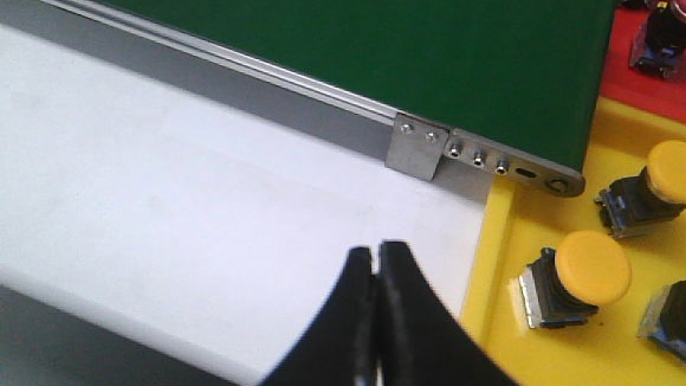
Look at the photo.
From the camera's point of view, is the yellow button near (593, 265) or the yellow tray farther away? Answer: yellow tray
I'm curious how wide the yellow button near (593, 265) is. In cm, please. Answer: 3.6
